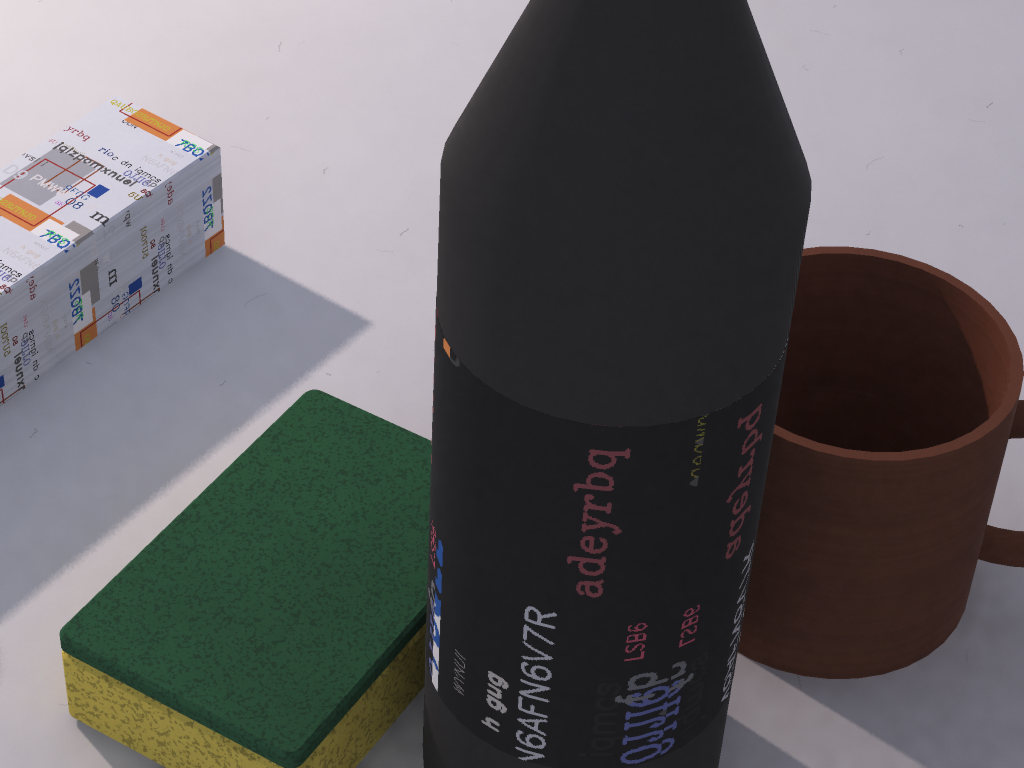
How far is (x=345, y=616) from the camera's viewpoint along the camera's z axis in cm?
59.4

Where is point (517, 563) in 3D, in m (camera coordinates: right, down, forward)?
(0.001, 0.039, 0.511)

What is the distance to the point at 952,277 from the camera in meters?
0.629

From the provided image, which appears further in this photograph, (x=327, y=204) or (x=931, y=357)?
(x=327, y=204)

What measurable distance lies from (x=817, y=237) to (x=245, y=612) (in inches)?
10.45

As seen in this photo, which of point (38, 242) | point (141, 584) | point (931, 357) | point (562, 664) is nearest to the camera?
point (562, 664)

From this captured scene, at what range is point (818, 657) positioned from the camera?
0.623 m

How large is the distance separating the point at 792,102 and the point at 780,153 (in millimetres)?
371

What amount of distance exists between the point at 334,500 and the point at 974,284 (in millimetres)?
244

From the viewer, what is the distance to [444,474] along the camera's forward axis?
0.518 metres

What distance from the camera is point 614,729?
1.775 feet

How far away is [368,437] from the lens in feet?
2.110

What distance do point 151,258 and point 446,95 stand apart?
0.478 ft

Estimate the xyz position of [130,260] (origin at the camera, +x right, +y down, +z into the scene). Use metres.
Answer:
(-0.116, -0.037, 0.714)

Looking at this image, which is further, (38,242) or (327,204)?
(327,204)

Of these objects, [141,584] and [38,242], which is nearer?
[141,584]

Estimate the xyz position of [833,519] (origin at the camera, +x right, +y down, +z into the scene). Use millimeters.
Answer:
(80, 34, 589)

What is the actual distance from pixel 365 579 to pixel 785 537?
0.354ft

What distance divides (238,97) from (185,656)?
0.940 feet

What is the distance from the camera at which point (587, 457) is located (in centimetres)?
48.3

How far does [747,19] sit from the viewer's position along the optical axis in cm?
45.1

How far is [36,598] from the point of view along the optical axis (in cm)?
63.7

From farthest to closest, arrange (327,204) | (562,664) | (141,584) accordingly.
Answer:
(327,204) → (141,584) → (562,664)
